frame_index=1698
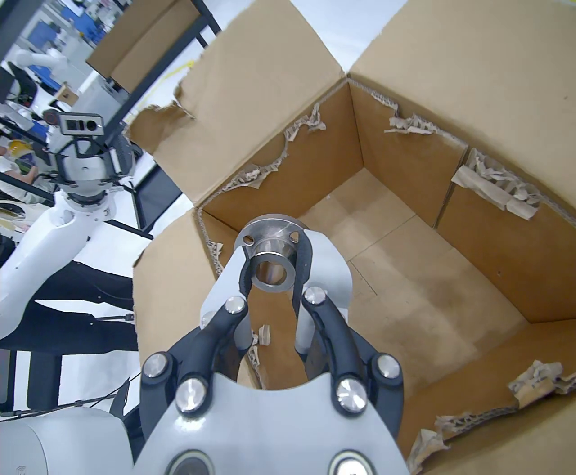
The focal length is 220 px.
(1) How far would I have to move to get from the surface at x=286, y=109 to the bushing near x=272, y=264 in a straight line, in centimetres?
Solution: 19.5
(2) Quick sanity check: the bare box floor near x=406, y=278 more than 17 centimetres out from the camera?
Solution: yes
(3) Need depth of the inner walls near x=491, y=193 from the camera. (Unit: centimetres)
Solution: 14.2
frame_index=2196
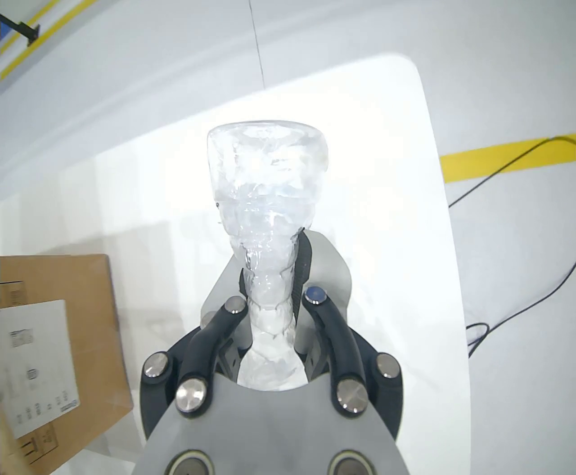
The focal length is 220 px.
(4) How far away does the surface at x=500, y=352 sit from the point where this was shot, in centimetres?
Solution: 68.4
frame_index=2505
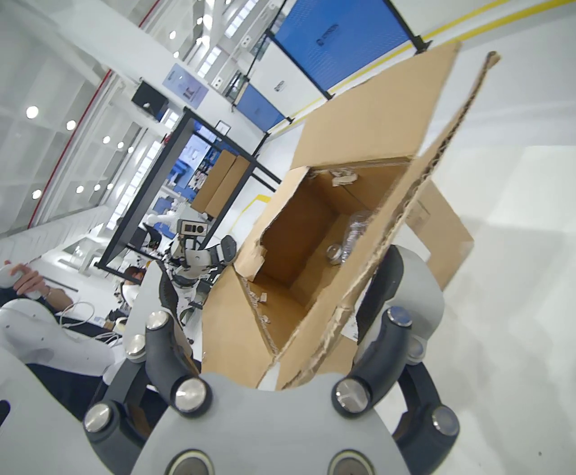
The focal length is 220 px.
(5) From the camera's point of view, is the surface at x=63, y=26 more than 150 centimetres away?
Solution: yes
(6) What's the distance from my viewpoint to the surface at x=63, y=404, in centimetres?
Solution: 59.1
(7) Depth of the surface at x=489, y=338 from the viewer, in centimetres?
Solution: 20.3
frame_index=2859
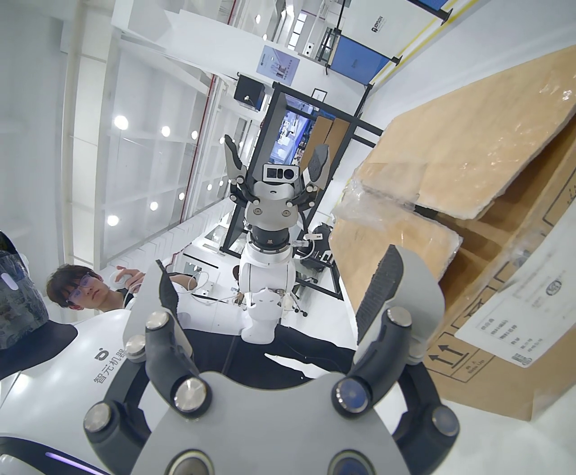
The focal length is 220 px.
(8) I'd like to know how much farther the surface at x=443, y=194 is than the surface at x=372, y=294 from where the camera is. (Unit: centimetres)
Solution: 6.4
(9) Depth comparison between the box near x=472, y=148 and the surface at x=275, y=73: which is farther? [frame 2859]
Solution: surface at x=275, y=73
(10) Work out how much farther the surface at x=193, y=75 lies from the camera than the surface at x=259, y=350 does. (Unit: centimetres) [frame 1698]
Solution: 4.4
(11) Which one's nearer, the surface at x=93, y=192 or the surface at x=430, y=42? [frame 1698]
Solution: surface at x=430, y=42
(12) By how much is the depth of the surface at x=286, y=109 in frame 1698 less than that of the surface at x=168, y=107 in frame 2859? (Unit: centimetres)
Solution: 378.5
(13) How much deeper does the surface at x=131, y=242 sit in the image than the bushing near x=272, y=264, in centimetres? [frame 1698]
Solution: 173.0
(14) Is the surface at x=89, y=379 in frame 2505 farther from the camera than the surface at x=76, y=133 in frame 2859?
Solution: no
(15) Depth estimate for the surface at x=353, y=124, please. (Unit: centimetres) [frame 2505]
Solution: 29.0
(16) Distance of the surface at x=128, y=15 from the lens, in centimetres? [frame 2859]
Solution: 244.9
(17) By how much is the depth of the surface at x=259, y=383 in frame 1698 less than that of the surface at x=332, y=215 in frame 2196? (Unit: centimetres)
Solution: 5.0
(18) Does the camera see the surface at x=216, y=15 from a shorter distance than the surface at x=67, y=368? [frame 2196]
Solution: no
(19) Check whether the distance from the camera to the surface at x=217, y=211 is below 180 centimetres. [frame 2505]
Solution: yes
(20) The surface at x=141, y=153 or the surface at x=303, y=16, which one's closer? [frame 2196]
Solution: surface at x=141, y=153
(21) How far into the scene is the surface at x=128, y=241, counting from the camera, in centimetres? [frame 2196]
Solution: 29.5
